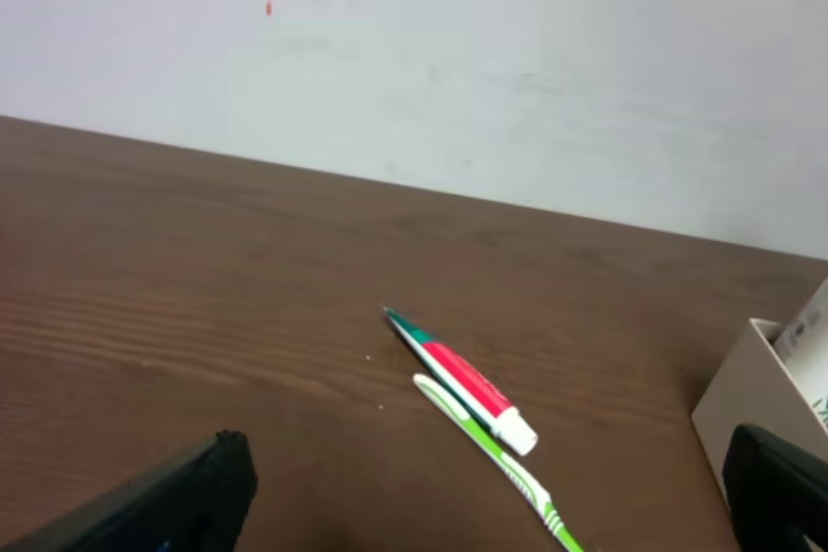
Sideways and up-down adjustment to point the claw at the green toothbrush? 1.2 inches right and 6.1 inches down.
What forward advance puts the fingertips level with the green toothbrush? That'd be 4.9 inches.
